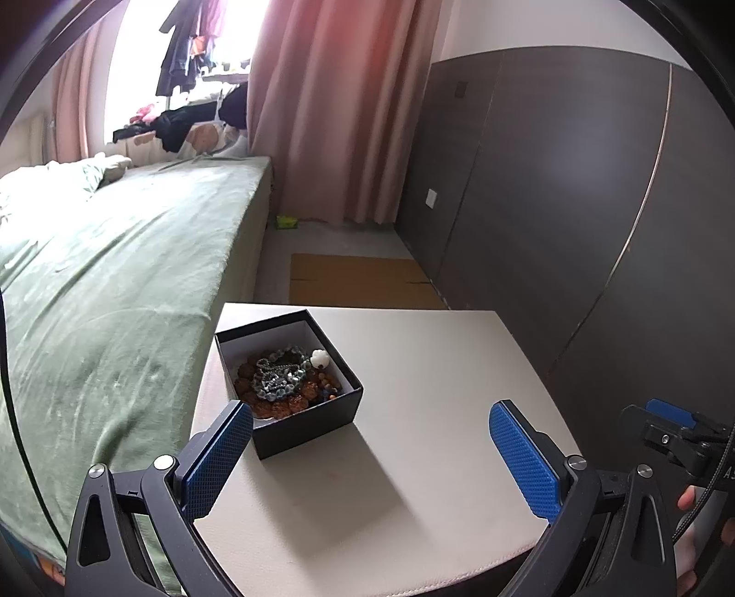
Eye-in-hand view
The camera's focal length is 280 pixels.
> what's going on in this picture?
a gripper with blue pads is held over a pale table with an open box of beaded jewelry on it, in a bedroom with a green-covered bed and pink curtains.
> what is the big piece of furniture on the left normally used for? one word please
sleeping
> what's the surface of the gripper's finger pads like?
they have a fine, textured grid pattern.
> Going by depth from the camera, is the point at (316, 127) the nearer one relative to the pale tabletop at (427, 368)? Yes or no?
No.
